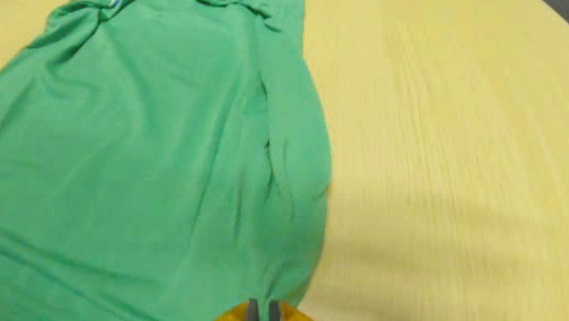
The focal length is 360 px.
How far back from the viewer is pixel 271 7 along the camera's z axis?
0.322 meters

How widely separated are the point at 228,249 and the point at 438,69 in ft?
0.748

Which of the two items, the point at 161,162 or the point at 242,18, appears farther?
the point at 242,18

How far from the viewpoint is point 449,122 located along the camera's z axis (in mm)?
224

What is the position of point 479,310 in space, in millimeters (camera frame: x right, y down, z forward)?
(99, 84, 140)

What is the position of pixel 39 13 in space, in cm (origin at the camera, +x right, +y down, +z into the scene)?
(-36.2, -25.3, 38.5)

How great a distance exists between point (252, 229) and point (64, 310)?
0.113 m

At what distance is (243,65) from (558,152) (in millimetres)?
257

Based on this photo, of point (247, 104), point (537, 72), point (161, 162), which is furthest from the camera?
point (537, 72)

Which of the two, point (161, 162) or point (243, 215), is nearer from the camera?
point (243, 215)

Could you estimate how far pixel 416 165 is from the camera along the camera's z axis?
0.200m

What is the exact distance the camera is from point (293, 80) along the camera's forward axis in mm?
249

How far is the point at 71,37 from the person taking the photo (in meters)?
0.299

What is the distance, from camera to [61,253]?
0.520 ft

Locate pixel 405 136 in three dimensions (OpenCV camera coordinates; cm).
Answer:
(7.8, -1.8, 21.5)

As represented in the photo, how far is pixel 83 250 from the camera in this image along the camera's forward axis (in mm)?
161

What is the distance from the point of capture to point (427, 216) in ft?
0.583

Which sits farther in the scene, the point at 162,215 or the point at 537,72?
the point at 537,72

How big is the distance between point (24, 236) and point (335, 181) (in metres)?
0.189

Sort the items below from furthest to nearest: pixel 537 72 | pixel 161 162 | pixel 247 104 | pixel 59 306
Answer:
pixel 537 72
pixel 247 104
pixel 161 162
pixel 59 306

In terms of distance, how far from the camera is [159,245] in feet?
0.547

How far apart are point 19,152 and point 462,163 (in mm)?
307

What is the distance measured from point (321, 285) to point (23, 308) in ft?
0.530
